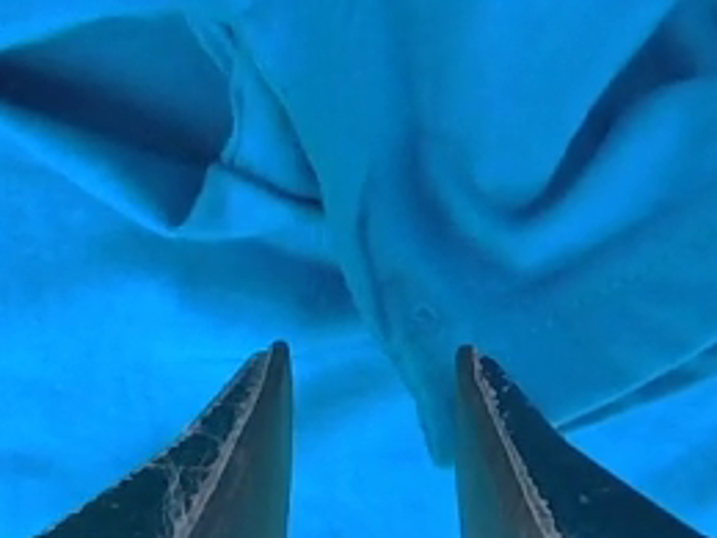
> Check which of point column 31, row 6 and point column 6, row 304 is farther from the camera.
Farther: point column 6, row 304
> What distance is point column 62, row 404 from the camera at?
About 18.5 cm from the camera.
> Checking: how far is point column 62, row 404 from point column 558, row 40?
Best guess: 10.2 cm.
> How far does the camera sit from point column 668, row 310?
I'd say 16.6 cm.
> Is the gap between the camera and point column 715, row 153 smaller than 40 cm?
Yep
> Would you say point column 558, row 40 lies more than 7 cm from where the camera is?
Yep
